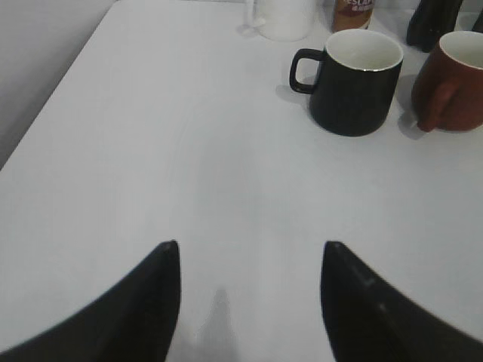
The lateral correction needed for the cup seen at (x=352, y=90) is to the right.
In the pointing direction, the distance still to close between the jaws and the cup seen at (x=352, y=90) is 11.1 inches.
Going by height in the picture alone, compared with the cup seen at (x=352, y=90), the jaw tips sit lower.
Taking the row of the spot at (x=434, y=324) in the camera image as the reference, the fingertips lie above it.
